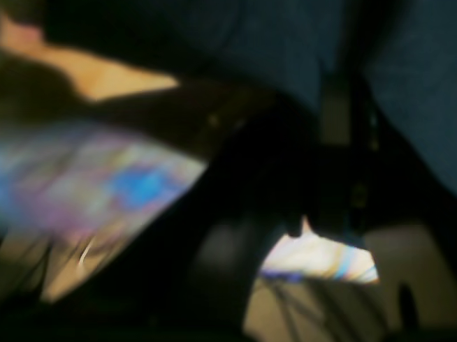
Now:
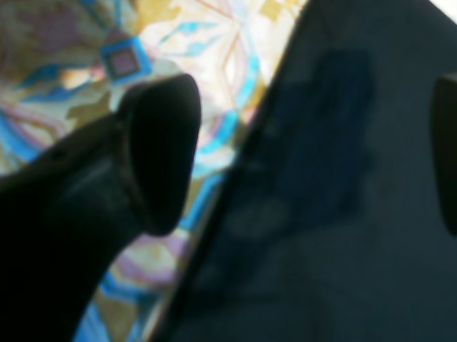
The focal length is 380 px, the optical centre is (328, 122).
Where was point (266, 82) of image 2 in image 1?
out of view
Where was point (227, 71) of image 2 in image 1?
out of view
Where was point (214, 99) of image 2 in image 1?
out of view
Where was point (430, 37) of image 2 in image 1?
out of view
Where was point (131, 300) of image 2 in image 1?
out of view
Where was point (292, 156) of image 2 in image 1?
out of view
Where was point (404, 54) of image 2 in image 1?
out of view
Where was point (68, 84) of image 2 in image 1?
out of view
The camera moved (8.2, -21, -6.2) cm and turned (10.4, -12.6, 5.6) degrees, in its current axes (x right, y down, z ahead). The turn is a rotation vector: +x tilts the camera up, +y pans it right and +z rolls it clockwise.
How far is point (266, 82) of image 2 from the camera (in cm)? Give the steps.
Same point in image 1: out of view, so can't triangulate
Depth ≈ 14.6 cm
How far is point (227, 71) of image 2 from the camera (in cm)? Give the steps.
Same point in image 1: out of view, so can't triangulate
Depth ≈ 14.1 cm
